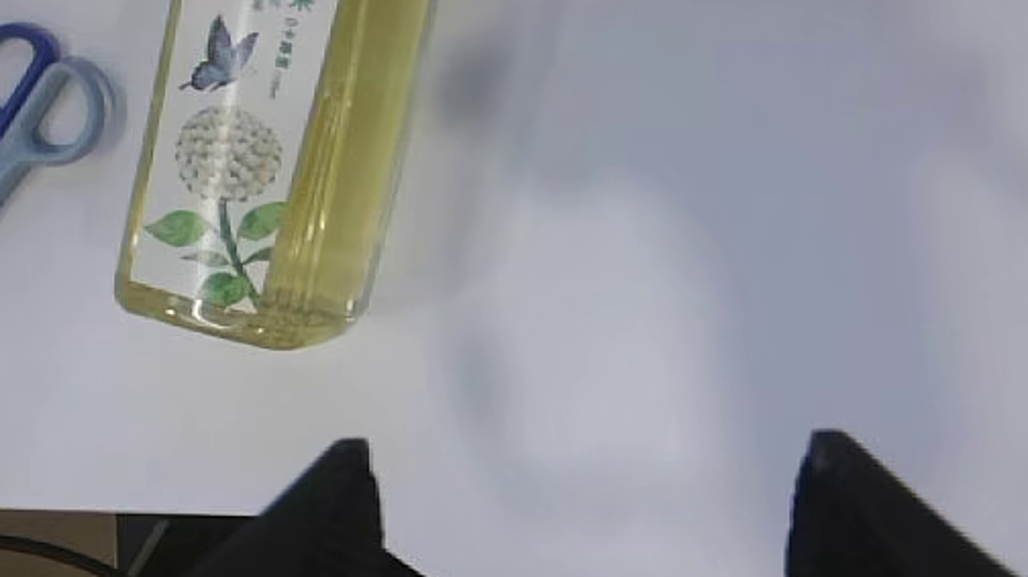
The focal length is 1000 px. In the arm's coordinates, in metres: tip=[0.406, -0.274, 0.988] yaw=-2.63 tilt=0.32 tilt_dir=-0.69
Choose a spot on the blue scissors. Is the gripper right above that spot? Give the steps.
Blue scissors: at (3, 147)
Where the gripper would land: (640, 254)
Gap right in the picture ≈ -0.208 m
Gap up in the picture ≈ 0.033 m
Picture right, in the arm's axes = (cos(yaw), sin(yaw)) = (cos(-2.63), sin(-2.63)) = (-0.872, -0.490)
Picture up, in the arm's axes = (-sin(yaw), cos(yaw)) = (0.490, -0.872)
Move = gap right * picture right + gap up * picture up = -0.208 * (-0.872, -0.490) + 0.033 * (0.490, -0.872) = (0.198, 0.073) m
Target = tip + move = (0.406, -0.274) + (0.198, 0.073) = (0.604, -0.201) m
Distance to move = sqrt(0.198^2 + 0.073^2) = 0.211 m
Lined up (within 0.02 m)? 0.211 >= 0.02, so no
